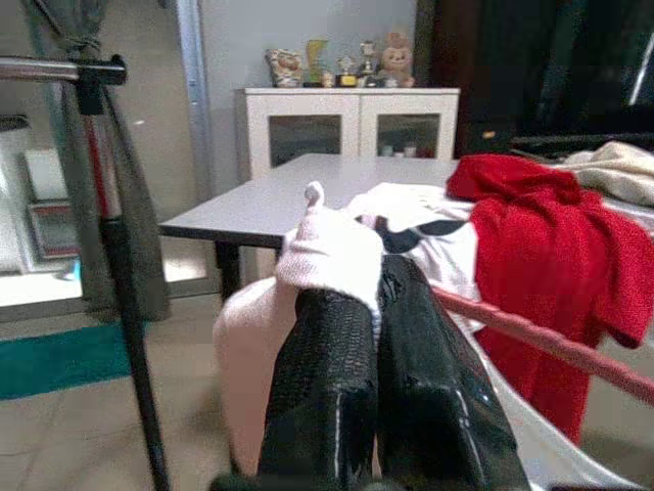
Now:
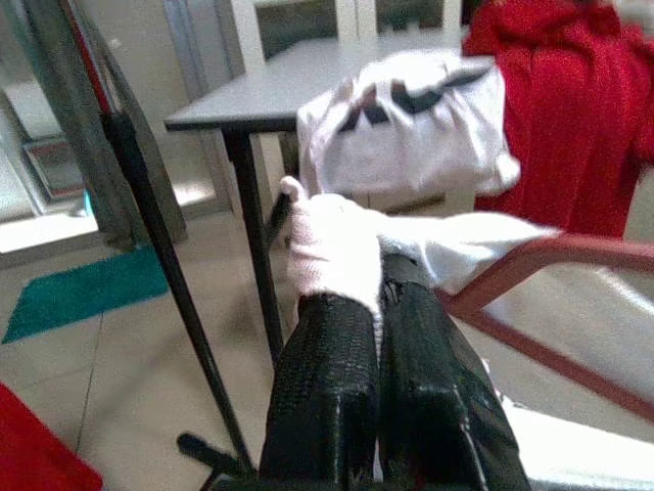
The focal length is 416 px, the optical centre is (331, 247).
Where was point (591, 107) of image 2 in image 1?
[553, 270]
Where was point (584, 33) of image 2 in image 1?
[550, 196]
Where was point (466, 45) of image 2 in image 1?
[450, 187]
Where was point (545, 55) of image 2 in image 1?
[513, 214]
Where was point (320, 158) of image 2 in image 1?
hidden
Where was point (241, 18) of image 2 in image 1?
[255, 125]
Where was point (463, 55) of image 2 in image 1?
[447, 196]
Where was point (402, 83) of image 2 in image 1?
[384, 222]
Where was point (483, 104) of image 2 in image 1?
[456, 253]
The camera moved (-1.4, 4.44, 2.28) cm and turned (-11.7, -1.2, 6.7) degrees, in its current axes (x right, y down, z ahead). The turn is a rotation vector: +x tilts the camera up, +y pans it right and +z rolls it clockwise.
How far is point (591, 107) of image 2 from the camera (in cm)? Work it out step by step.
Match in image 1: (553, 270)
Lens distortion: small
With the camera's turn undone = (553, 270) rotated by (11.7, 1.2, -6.7) degrees = (564, 157)
Parallax in y = 157 − 107 = 50 px
Pixels from centre = 157 − 247 = -90 px
Depth = (focal length × move down − pixels from centre × move ahead) ÷ parallax = (416 × 4.44 − (-90) × 2.28) ÷ 50 = (1847.04 − (-205.2)) ÷ 50 = 2052.24 ÷ 50 = 41.0 cm
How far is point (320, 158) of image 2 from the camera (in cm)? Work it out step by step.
Match in image 1: hidden, so can't triangulate
Estimated depth ≈ 50.0 cm
